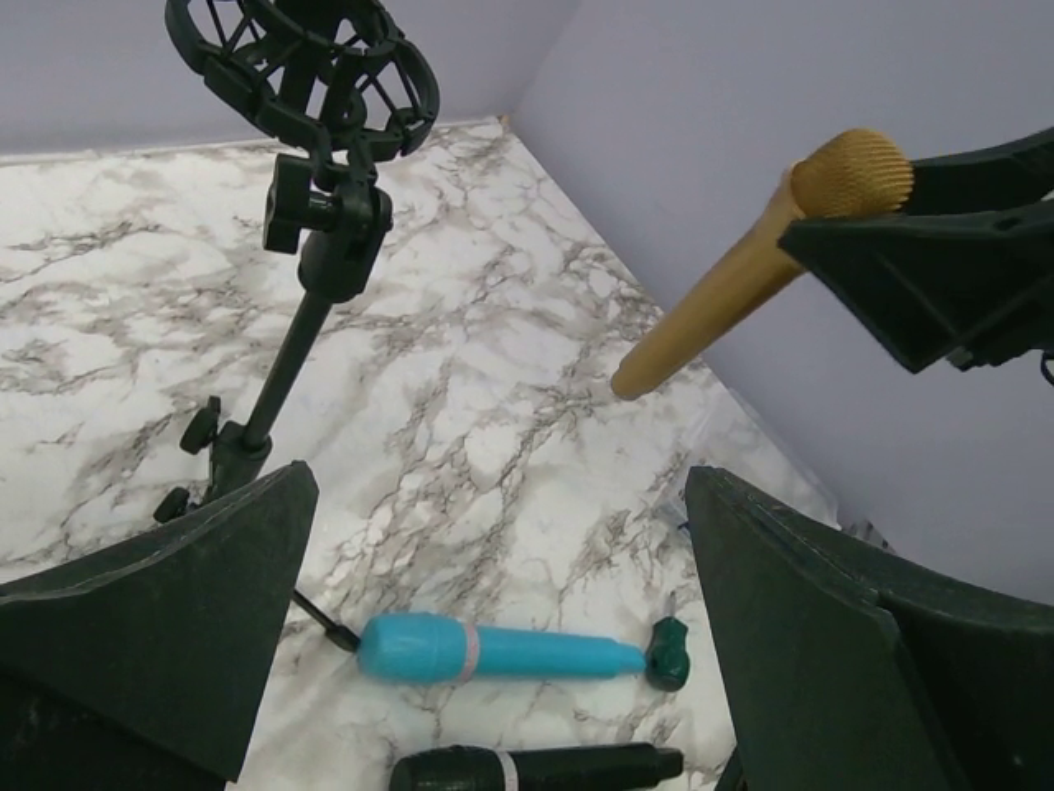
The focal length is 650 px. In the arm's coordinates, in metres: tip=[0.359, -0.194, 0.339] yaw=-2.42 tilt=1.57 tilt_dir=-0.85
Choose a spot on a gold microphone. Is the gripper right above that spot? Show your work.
Gold microphone: pixel (858, 173)
Spot straight below the gripper: (233, 746)
Offset right in the picture ≈ 0.128 m
Offset up in the picture ≈ 0.158 m
Picture right, in the arm's axes = (cos(yaw), sin(yaw)) = (cos(-2.42), sin(-2.42)) = (-0.751, -0.661)
Picture up, in the arm's axes = (-sin(yaw), cos(yaw)) = (0.661, -0.751)
Move = offset right * picture right + offset up * picture up = 0.128 * (-0.751, -0.661) + 0.158 * (0.661, -0.751) = (0.008, -0.203) m
New position = tip + move = (0.359, -0.194) + (0.008, -0.203) = (0.367, -0.397) m
Distance to move = sqrt(0.008^2 + (-0.203)^2) = 0.203 m
Lined up (within 0.02 m)? 0.203 >= 0.02, so no
